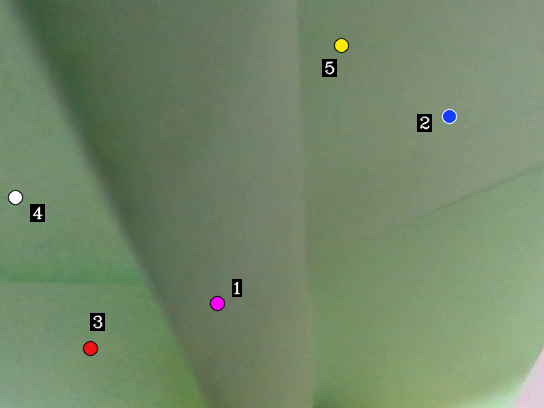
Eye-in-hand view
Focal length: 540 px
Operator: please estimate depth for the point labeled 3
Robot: 3.1 inches
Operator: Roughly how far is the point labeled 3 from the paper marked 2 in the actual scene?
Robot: 2.5 inches
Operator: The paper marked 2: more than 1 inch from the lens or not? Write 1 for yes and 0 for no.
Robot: 1
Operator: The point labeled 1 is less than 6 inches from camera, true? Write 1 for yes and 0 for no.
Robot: 1
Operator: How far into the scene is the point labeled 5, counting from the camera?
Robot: 3.0 inches
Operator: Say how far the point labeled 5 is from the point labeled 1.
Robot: 1.5 inches
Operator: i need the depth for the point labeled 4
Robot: 3.0 inches
